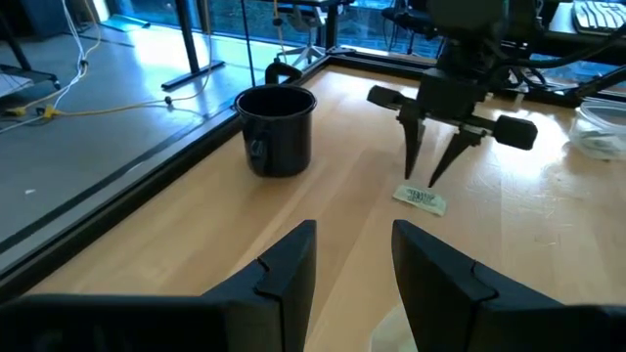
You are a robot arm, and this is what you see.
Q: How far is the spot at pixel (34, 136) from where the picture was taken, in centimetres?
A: 199.8 centimetres.
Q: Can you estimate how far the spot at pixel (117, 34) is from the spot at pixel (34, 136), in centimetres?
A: 228.8 centimetres.
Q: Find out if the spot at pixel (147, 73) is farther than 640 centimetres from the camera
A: No.
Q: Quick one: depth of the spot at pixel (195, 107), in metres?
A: 2.394 metres.
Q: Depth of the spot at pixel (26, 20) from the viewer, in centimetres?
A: 300.3 centimetres.
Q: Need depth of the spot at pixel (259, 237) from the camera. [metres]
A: 0.329 metres.
